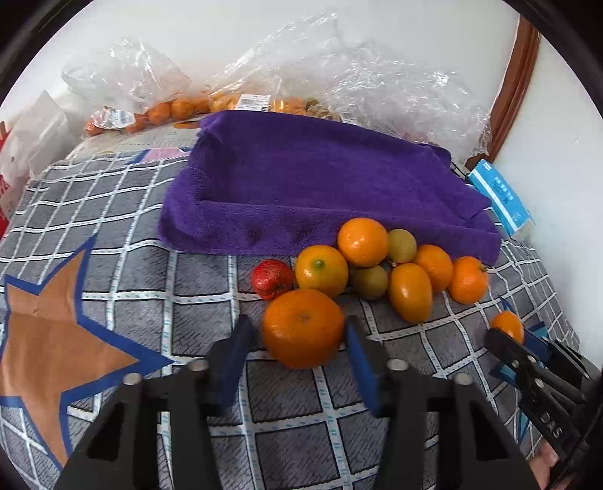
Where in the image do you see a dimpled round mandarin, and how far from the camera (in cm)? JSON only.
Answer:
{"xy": [303, 328], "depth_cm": 10.0}

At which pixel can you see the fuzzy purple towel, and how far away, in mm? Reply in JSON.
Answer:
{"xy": [320, 189], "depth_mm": 215}

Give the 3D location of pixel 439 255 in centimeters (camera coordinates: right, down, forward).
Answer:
(10.9, -0.5, 15.5)

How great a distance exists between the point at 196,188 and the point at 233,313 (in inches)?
3.04

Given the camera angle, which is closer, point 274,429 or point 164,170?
point 274,429

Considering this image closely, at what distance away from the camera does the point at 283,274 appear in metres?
0.13

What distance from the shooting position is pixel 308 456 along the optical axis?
0.08 m

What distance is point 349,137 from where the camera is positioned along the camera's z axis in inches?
11.25

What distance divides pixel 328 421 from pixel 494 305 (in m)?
0.21

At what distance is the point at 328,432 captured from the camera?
0.297 ft

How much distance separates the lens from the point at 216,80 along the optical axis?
289 mm

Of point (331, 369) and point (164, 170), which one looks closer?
point (331, 369)

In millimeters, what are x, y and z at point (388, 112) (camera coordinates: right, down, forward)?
(150, -247, 303)

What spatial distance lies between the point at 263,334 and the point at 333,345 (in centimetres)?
3.4

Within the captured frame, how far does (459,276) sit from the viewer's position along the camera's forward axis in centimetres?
15.6

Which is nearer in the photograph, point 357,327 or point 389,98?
point 357,327

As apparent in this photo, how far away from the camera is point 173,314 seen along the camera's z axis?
116 mm

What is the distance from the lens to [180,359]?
10.2 cm

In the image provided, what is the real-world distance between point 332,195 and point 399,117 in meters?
0.25
